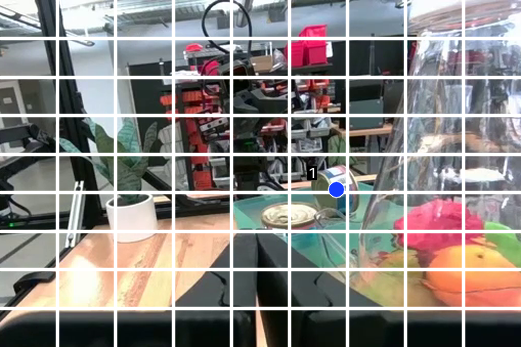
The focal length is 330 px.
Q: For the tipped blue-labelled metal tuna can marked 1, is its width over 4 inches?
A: no
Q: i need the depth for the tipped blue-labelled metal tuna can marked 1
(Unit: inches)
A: 19.6
